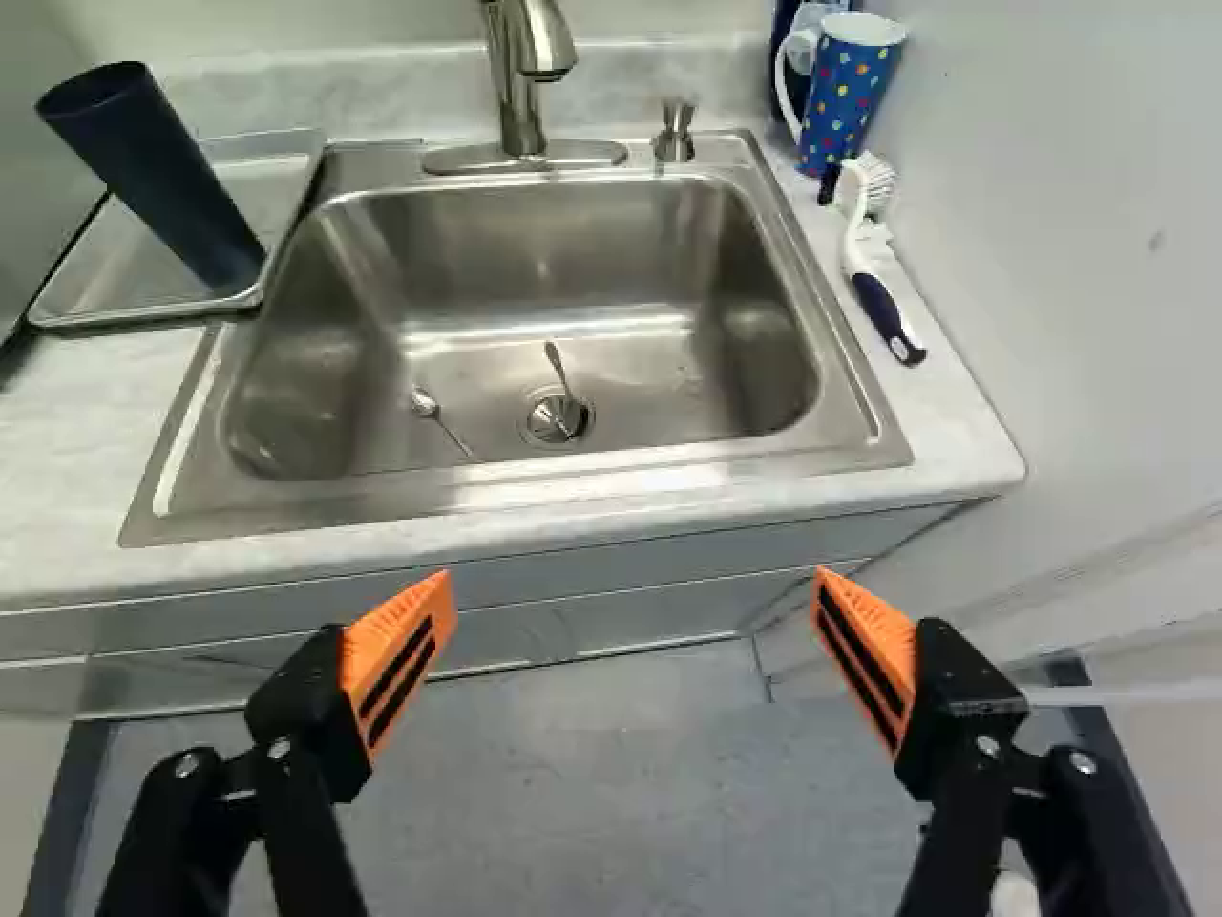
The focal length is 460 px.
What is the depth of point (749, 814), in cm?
96.8
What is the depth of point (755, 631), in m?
1.043
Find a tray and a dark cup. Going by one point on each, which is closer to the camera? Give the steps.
Tray: pixel (117, 277), depth: about 45.9 cm
Dark cup: pixel (163, 176), depth: about 37.6 cm
Compare the depths: 37.6 < 45.9
Answer: dark cup
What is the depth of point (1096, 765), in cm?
9.7
